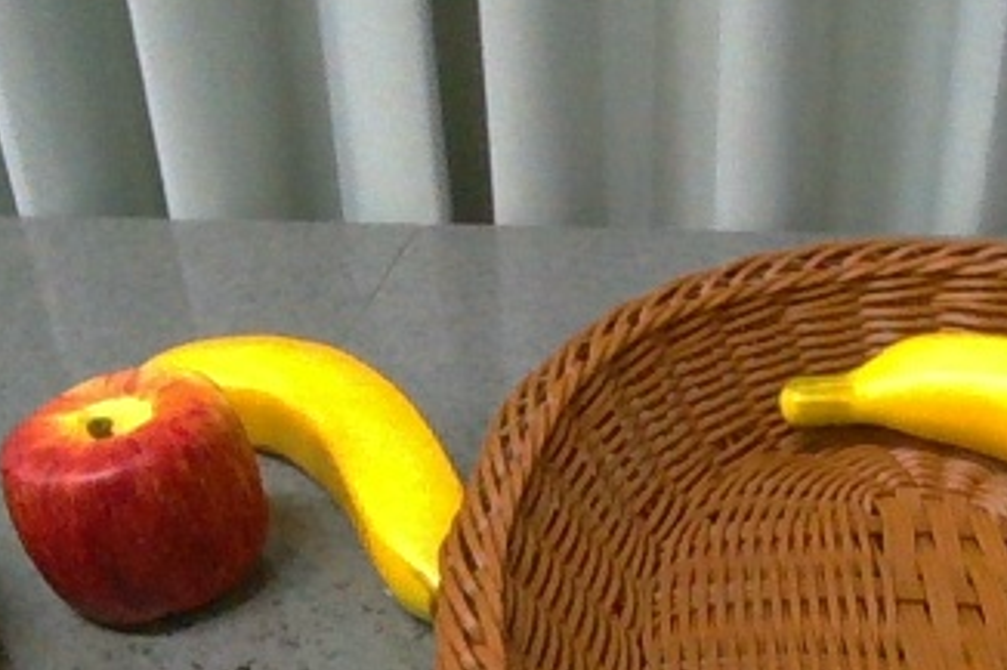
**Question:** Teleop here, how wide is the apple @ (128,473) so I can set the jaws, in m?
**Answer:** 0.065 m

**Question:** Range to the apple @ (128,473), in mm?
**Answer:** 324 mm

